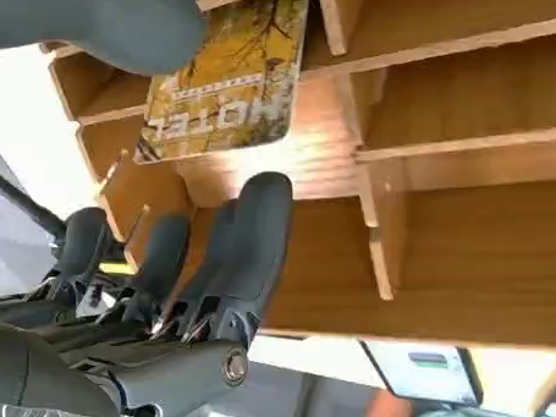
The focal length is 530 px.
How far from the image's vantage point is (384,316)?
0.593 ft

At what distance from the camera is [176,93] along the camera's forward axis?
0.152 metres

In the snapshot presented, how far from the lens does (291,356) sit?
0.548 m

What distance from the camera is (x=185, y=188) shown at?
24.7cm

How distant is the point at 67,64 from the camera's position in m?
0.174

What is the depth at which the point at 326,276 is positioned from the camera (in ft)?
0.661

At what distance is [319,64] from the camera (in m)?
0.137

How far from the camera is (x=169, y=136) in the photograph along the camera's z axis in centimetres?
14.7
